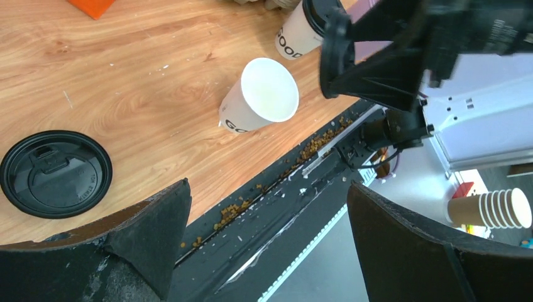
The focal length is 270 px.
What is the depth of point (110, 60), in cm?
35.9
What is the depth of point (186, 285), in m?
0.354
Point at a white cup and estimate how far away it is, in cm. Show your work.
Position in the image: (261, 100)
Edges: (235, 84), (288, 119)
Apparent span = √((288 - 235)² + (119 - 84)²) = 64 px
True span ≈ 8.1 cm
Depth = focal length × true span / apparent span = 270 × 8.1 / 64 = 34.2 cm
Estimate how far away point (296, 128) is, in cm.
51.2
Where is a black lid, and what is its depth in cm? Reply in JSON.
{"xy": [317, 17], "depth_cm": 42.7}
